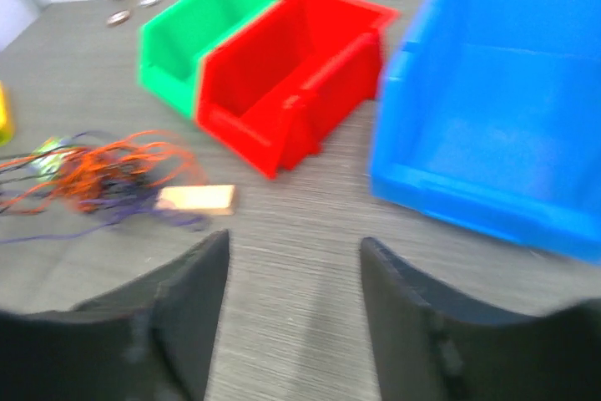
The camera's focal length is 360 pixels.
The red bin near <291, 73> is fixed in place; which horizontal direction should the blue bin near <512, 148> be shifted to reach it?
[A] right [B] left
B
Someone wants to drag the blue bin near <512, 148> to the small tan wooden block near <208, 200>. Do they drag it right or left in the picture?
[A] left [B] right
A
